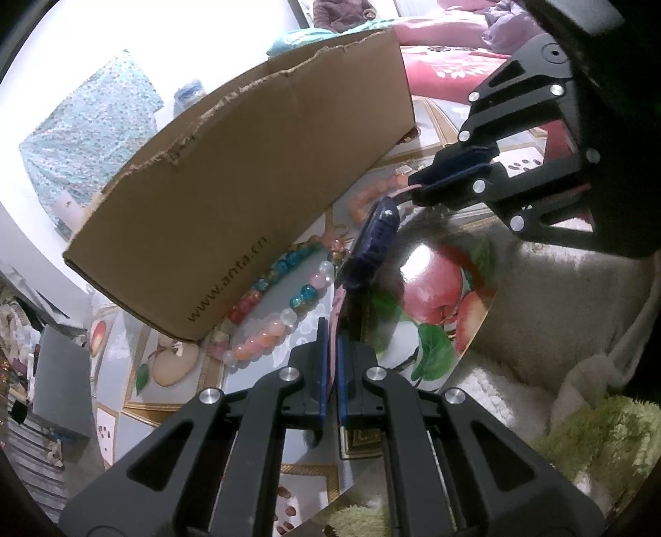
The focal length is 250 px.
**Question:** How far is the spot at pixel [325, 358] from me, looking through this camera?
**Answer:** 9.7 centimetres

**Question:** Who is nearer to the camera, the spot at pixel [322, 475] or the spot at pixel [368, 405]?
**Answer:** the spot at pixel [368, 405]

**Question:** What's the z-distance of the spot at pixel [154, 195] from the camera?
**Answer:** 11.1 centimetres

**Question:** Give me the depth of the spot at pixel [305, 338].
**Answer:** 14.8 centimetres

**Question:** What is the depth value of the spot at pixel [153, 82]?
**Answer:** 130.1 centimetres

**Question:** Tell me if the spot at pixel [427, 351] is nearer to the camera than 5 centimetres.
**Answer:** no

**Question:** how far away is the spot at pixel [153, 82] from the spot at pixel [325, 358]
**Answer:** 246.9 centimetres

